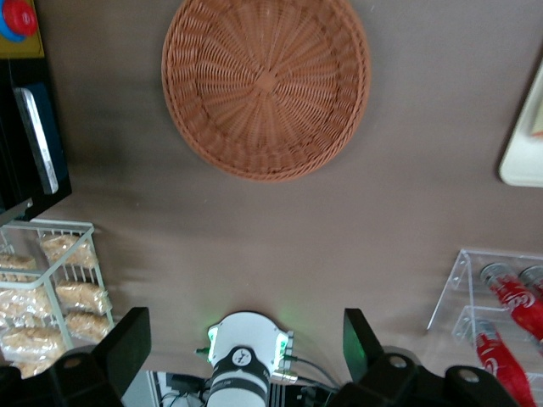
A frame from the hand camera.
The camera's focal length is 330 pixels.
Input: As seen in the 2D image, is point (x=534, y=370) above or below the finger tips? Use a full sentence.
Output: In the 2D image, point (x=534, y=370) is below the finger tips.
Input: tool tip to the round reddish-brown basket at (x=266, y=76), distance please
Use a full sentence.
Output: Distance from the claw tips to the round reddish-brown basket at (x=266, y=76) is estimated at 420mm.
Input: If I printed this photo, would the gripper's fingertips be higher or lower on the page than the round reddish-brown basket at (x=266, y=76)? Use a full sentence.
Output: In the photo, the gripper's fingertips appear lower than the round reddish-brown basket at (x=266, y=76).
